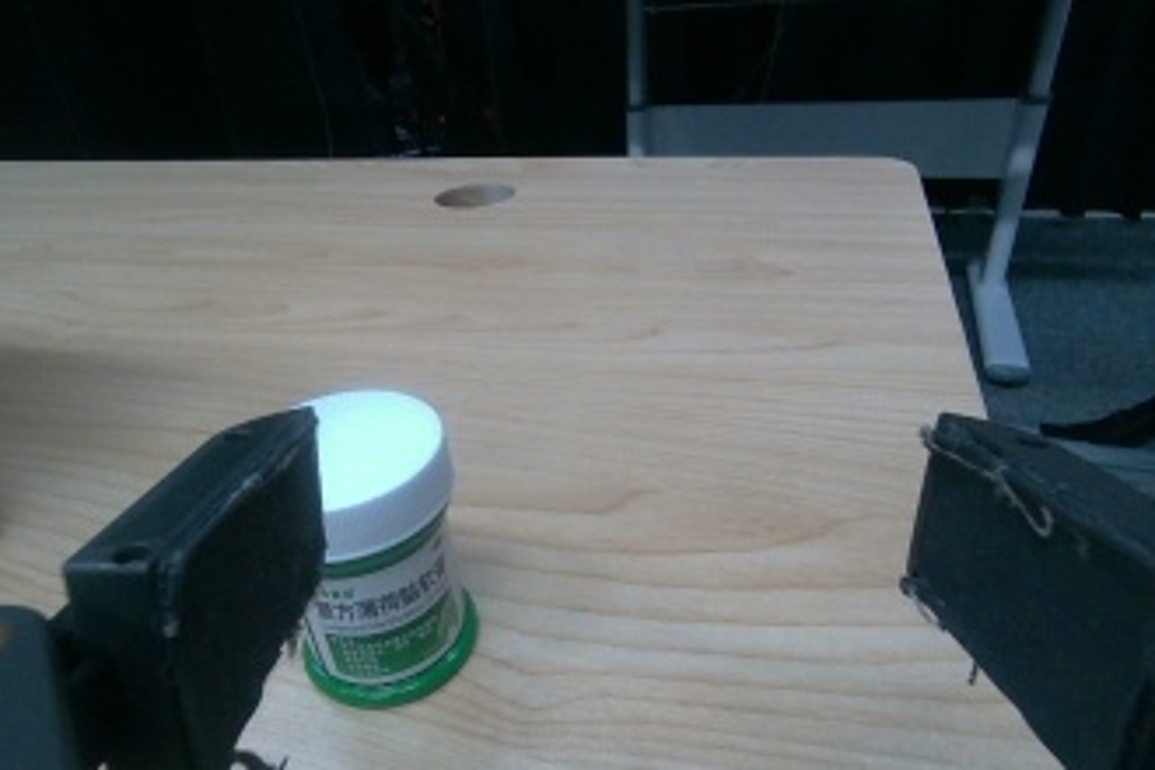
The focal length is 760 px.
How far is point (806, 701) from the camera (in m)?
0.151
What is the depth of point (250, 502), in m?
0.077
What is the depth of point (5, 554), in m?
0.210
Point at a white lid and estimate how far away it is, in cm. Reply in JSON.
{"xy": [379, 428], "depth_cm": 14.9}
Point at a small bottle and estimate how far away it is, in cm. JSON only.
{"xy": [390, 617], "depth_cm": 14.7}
